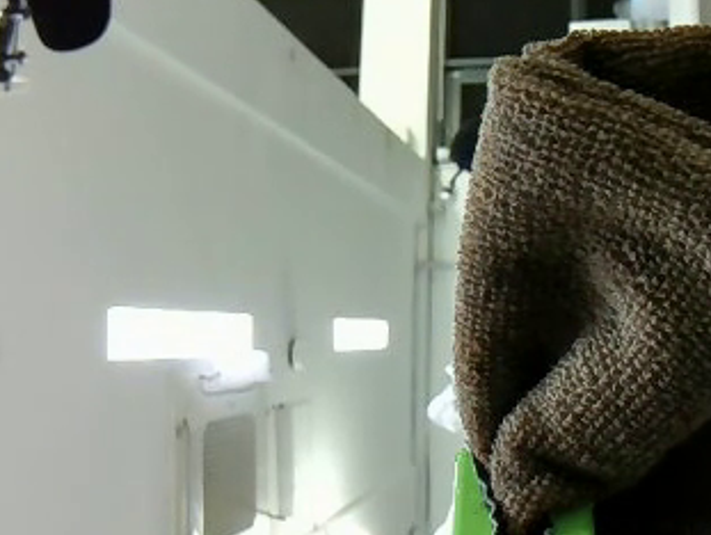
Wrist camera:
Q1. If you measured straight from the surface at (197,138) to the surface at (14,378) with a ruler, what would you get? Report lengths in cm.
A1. 126 cm

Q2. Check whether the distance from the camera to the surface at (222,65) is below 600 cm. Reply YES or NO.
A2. YES

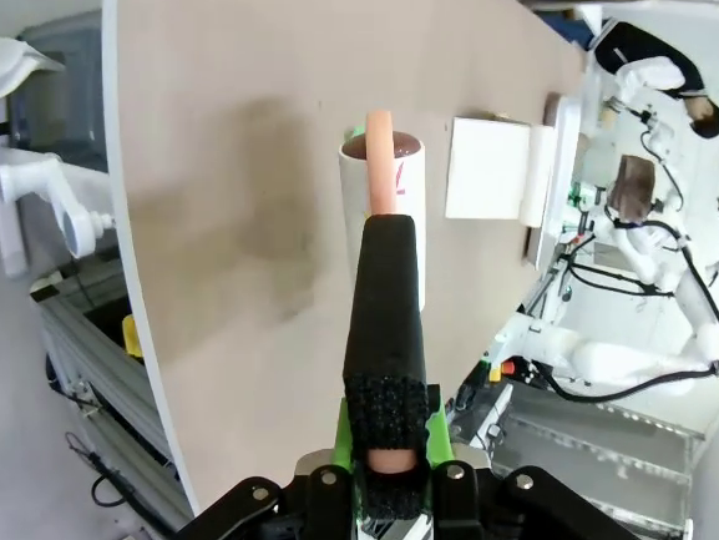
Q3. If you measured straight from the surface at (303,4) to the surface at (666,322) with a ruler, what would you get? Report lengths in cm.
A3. 411 cm

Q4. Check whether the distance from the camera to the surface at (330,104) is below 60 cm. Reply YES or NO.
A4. YES

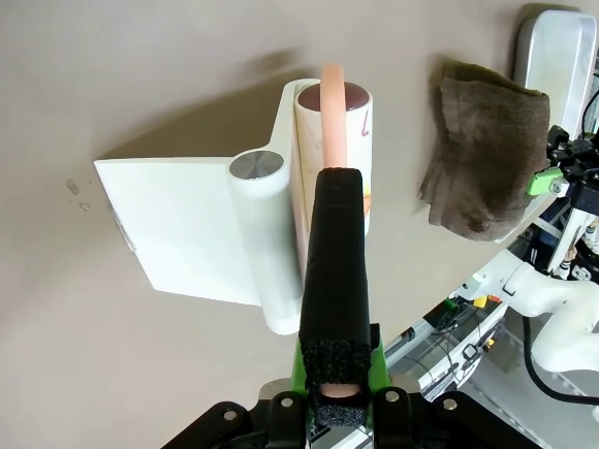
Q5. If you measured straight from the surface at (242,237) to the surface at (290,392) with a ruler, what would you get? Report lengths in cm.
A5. 9 cm

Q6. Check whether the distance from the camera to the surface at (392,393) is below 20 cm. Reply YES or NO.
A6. YES

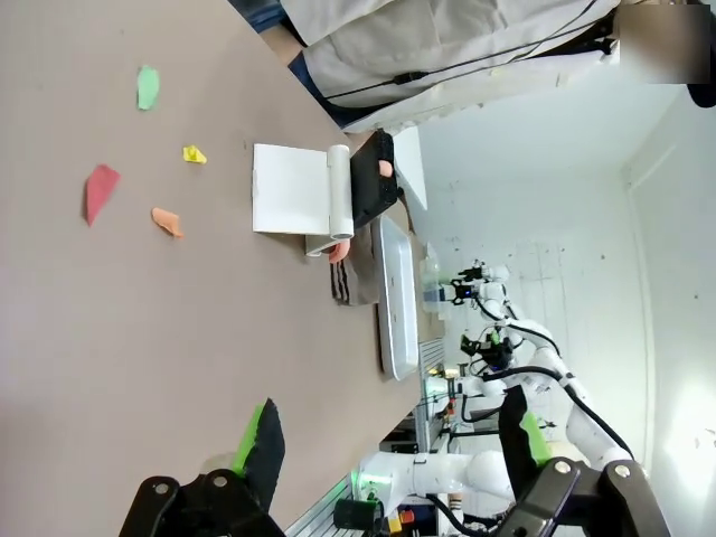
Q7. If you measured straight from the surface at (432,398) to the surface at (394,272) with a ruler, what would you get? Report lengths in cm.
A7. 134 cm

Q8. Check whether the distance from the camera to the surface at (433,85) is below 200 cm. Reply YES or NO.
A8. YES

